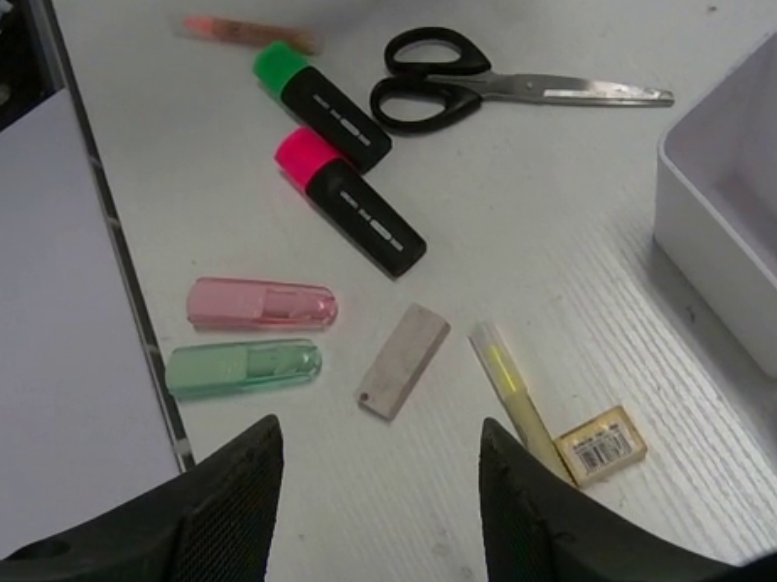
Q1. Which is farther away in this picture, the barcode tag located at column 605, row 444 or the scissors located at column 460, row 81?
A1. the scissors

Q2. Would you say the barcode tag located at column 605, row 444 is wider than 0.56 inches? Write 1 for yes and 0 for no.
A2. 1

